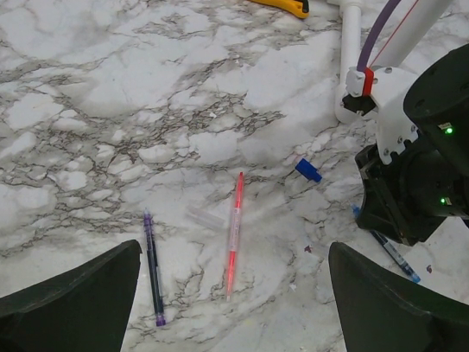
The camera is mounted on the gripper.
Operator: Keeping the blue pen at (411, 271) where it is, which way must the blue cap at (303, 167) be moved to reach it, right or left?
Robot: right
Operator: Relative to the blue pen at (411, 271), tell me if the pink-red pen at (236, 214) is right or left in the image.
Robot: left
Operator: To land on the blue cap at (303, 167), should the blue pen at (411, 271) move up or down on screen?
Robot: up
